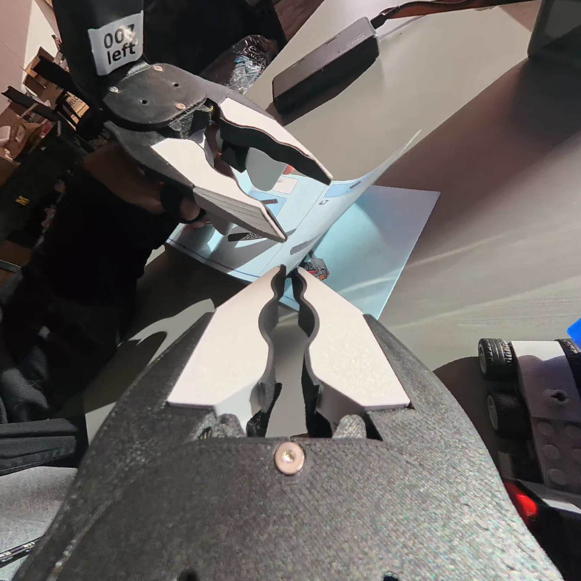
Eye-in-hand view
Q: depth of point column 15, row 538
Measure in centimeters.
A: about 18.7 cm
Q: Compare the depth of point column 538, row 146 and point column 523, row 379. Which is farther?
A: point column 538, row 146
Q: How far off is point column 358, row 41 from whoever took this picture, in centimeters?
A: about 26.5 cm
